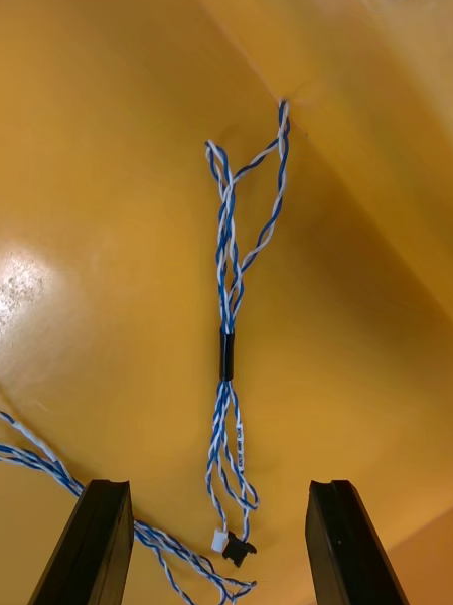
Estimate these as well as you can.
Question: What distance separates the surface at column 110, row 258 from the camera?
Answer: 13.7cm

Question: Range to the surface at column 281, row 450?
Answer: 16.7cm

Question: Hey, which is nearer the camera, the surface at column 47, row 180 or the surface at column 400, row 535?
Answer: the surface at column 47, row 180

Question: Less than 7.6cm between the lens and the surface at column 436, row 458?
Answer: no

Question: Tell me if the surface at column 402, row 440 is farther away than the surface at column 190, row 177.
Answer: yes

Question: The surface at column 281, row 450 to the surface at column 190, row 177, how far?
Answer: 11.5cm

